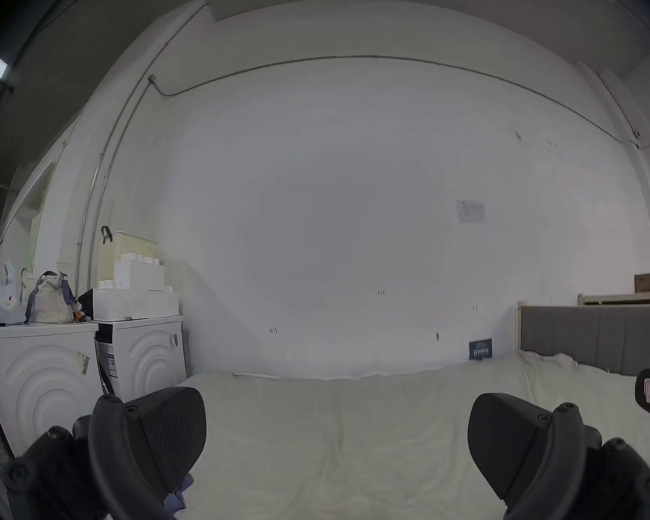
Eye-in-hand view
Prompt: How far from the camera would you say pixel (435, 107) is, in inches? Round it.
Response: 60 in

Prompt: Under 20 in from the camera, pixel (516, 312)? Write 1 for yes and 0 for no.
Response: 0

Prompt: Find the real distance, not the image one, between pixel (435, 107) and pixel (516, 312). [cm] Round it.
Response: 168 cm

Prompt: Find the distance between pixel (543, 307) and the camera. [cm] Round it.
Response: 90 cm

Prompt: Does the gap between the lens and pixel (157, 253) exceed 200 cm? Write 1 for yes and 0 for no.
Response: 0

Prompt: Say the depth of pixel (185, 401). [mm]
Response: 71 mm

